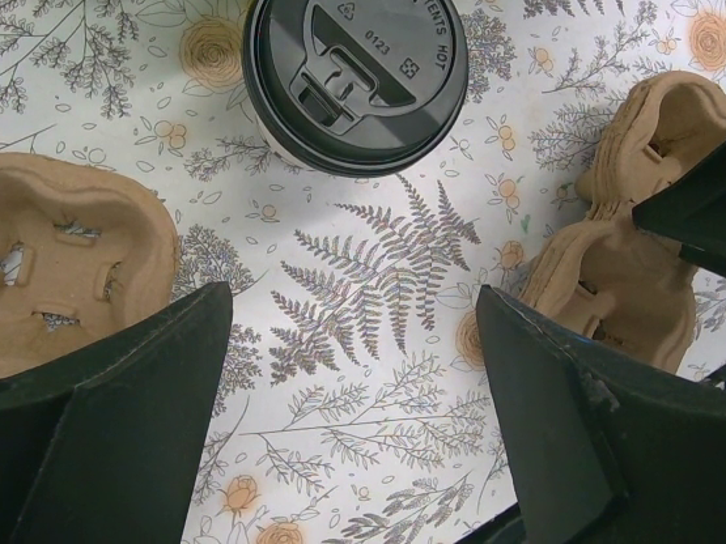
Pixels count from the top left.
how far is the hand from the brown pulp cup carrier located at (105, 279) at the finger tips 172 mm
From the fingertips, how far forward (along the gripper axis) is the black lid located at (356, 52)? 89 mm
